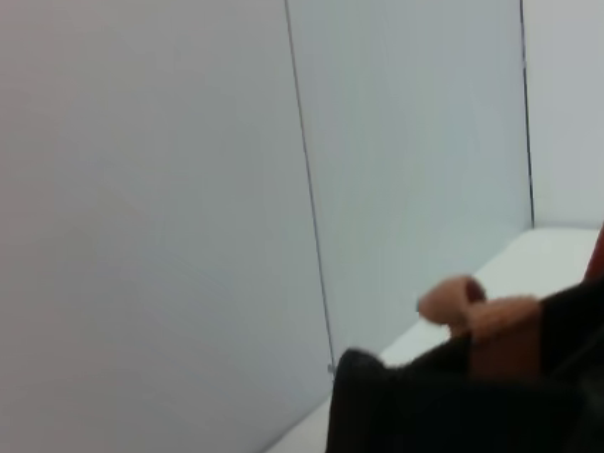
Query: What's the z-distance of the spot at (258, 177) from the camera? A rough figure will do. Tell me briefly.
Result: About 530 millimetres.
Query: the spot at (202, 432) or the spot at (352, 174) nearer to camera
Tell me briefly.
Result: Should be the spot at (202, 432).
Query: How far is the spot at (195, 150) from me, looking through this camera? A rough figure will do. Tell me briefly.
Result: Looks like 482 millimetres.
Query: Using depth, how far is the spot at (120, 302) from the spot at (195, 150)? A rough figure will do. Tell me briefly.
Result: 96 millimetres or so.
